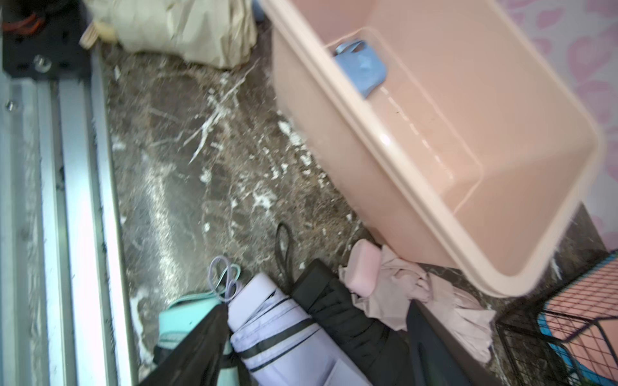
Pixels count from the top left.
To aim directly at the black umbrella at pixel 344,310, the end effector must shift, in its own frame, down.
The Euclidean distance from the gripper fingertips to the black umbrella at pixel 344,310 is 0.14m.
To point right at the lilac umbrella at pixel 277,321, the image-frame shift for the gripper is down.
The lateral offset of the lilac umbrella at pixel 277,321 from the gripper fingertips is 0.03m to the left.
